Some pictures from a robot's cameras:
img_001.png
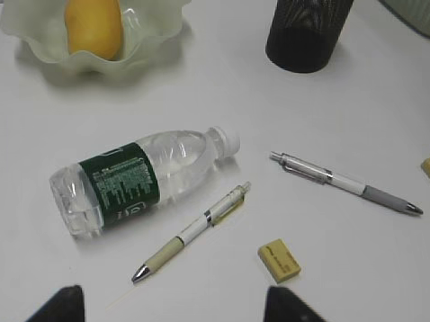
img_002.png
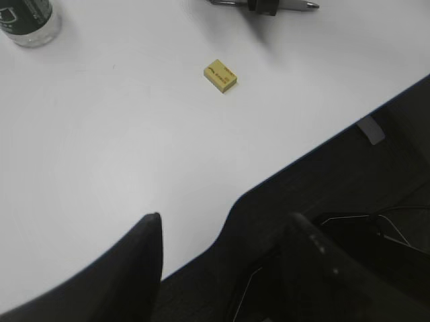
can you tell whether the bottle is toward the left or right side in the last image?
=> Left
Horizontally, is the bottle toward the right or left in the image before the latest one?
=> Left
